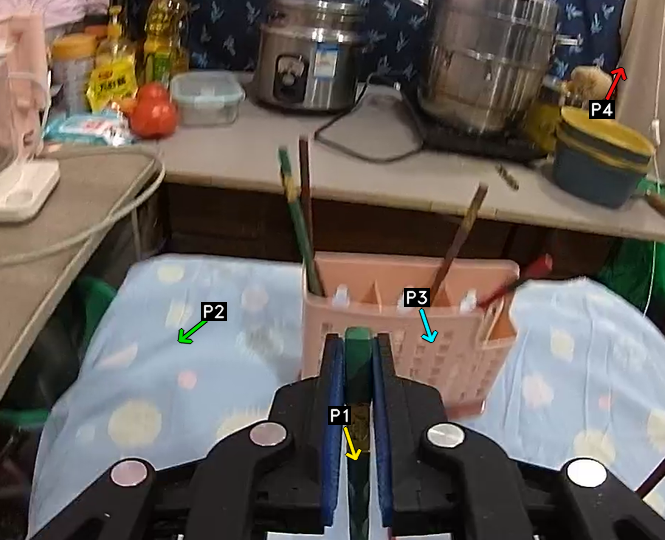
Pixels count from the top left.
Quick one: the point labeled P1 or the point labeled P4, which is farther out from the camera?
The point labeled P4 sits farther back.
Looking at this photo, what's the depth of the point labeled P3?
34.8 cm from the camera.
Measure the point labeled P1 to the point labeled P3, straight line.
About 23.9 cm apart.
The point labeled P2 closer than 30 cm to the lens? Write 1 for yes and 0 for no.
0
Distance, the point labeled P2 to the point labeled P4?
Around 122.7 cm, point to point.
